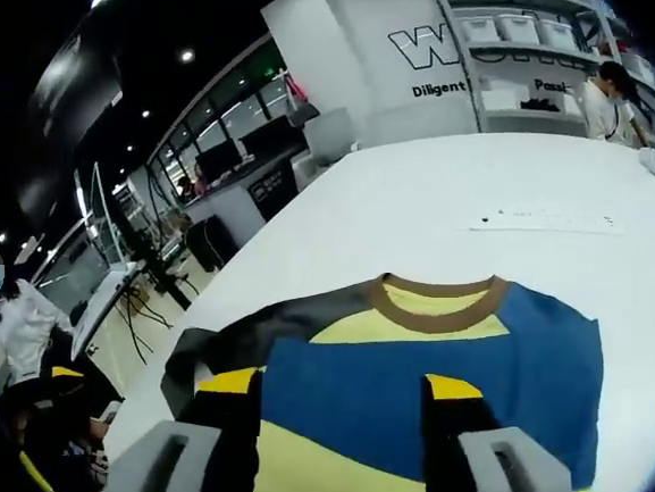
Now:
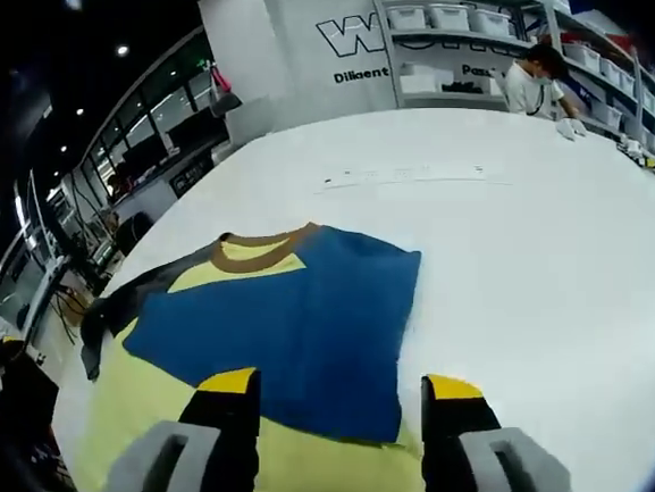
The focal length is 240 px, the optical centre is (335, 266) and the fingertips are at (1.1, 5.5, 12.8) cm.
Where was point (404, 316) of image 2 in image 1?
[599, 390]
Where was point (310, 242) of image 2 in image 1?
[507, 302]
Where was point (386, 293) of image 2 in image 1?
[584, 365]
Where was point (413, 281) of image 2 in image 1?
[600, 352]
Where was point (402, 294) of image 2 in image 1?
[594, 366]
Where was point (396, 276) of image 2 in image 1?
[589, 348]
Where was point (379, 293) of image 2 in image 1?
[579, 365]
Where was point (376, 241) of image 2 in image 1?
[564, 306]
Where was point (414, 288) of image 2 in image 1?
[601, 359]
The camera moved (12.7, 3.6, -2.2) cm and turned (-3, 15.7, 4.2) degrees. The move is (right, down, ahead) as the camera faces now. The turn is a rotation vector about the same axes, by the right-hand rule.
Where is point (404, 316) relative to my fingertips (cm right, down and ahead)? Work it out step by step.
Same point in image 1: (599, 390)
Lens distortion: too large to triangulate
Depth by eye: about 15.4 cm
Right of the camera: about 4.6 cm
Down from the camera: about 3.4 cm
From the fingertips = (right, down, depth) - fingertips = (4.6, 3.4, 15.4) - (1.1, 5.5, 12.8) = (3.5, -2.1, 2.6) cm
Between the fingers? no
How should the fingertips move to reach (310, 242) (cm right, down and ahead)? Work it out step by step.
Same point in image 1: (507, 302)
Lens distortion: too large to triangulate
Depth by eye: about 23.5 cm
Right of the camera = (x - centre x) * depth / focal length = (310 - 335) * 23.5 / 240 = -2.4 cm
Down from the camera = (y - centre y) * depth / focal length = (242 - 266) * 23.5 / 240 = -2.4 cm
From the fingertips = (right, down, depth) - fingertips = (-2.4, -2.4, 23.5) - (1.1, 5.5, 12.8) = (-3.5, -7.9, 10.7) cm
Between the fingers? no
